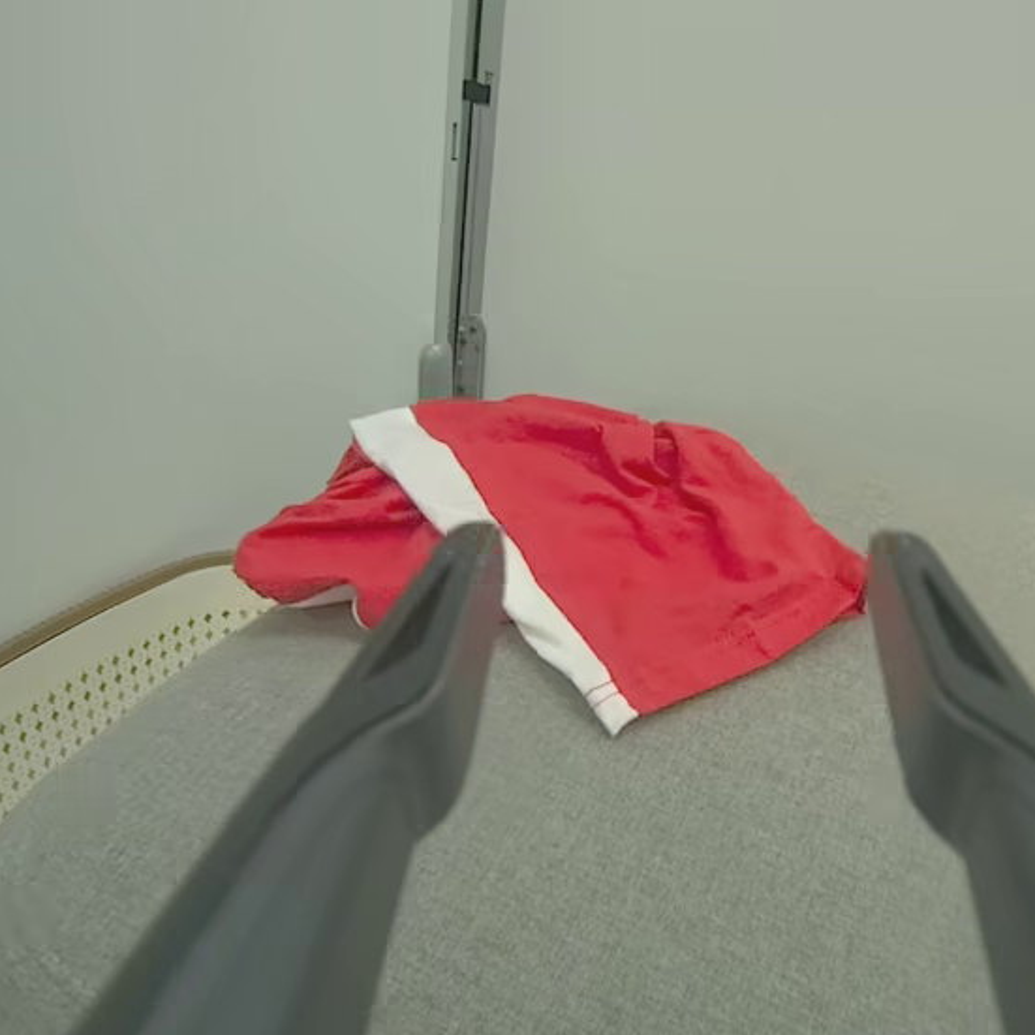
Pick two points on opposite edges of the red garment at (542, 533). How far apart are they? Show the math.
Actual span ≈ 22.8 cm
Opposite edges: (344, 456), (806, 636)
Apparent span = √((806 − 344)² + (636 − 456)²) = 496 px
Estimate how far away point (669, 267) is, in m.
0.975
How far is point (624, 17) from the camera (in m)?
0.900
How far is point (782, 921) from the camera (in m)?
0.269
